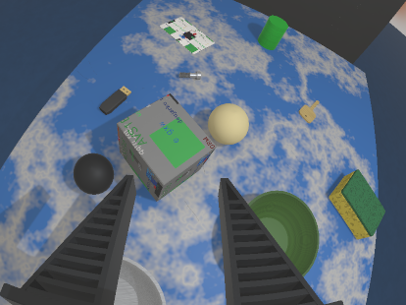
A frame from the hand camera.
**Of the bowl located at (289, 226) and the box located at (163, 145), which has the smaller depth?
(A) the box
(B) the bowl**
(A) the box

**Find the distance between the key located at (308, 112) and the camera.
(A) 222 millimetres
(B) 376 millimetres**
(B) 376 millimetres

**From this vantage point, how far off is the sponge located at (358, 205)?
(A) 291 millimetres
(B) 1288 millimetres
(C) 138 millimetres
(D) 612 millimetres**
(A) 291 millimetres

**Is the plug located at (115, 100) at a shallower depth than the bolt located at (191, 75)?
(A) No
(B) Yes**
(B) Yes

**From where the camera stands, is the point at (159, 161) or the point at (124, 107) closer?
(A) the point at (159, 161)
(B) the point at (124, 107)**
(A) the point at (159, 161)

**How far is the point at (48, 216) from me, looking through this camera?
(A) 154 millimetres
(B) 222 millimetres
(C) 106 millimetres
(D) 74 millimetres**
(B) 222 millimetres

